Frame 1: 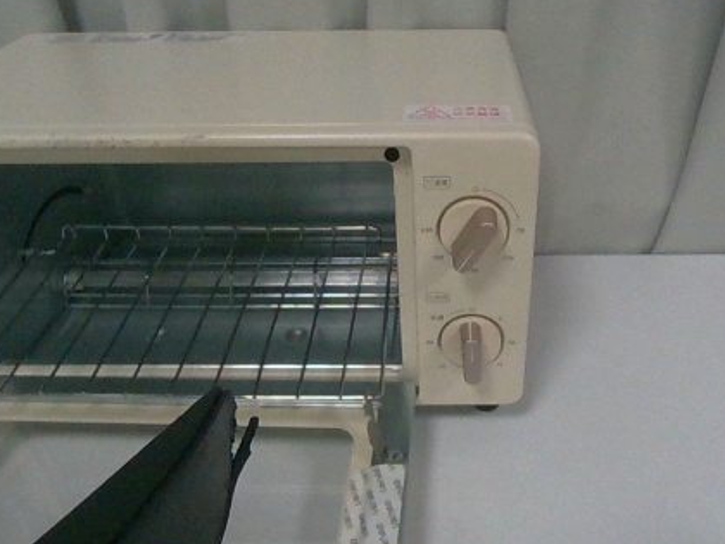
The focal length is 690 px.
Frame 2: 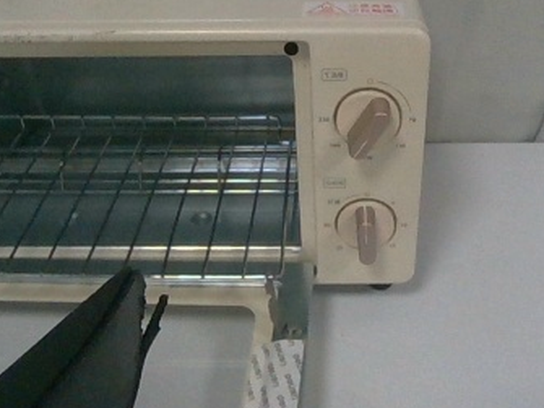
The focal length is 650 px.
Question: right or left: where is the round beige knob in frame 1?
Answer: right

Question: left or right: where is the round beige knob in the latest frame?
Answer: right

